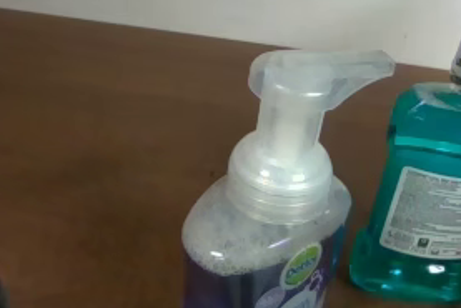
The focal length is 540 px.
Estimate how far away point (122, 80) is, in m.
0.511
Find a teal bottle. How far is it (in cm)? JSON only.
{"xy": [451, 195], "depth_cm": 27.6}
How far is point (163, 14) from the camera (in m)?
0.612
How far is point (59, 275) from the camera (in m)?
0.305
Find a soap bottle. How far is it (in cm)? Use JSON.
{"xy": [260, 262], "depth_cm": 20.5}
